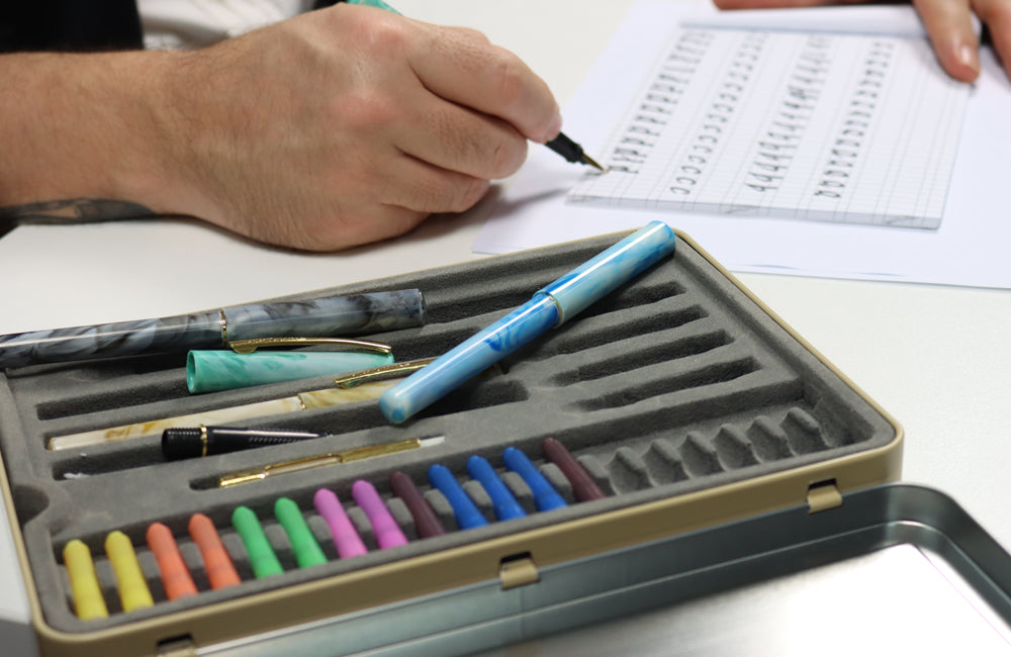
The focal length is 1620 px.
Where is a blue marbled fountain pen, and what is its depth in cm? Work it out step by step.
Position in the image: (529, 320)
Opposite edges: (383, 413), (670, 229)
Apparent size = sqrt((670 - 383)^2 + (413 - 229)^2) = 341 px
Real size ≈ 10.6 cm
Depth = focal length * real size / apparent size = 1620 * 10.6 / 341 = 50.4 cm
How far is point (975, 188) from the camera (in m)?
0.62
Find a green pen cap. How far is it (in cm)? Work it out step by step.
Position in the image: (271, 366)
Opposite edges: (186, 372), (392, 358)
Apparent size = sqrt((392 - 186)^2 + (372 - 358)^2) = 206 px
Real size ≈ 6.3 cm
Depth = focal length * real size / apparent size = 1620 * 6.3 / 206 = 49.5 cm
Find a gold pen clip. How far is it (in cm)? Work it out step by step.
Position in the image: (305, 342)
Opposite edges: (228, 344), (392, 348)
Apparent size = sqrt((392 - 228)^2 + (348 - 344)^2) = 164 px
Real size ≈ 5.1 cm
Depth = focal length * real size / apparent size = 1620 * 5.1 / 164 = 50.4 cm
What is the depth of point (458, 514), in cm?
43.5
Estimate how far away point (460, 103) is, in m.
0.60
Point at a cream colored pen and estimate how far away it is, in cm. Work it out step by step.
Position in the image: (251, 410)
Opposite edges: (48, 447), (430, 362)
Apparent size = sqrt((430 - 48)^2 + (447 - 362)^2) = 391 px
Real size ≈ 11.6 cm
Depth = focal length * real size / apparent size = 1620 * 11.6 / 391 = 48.1 cm
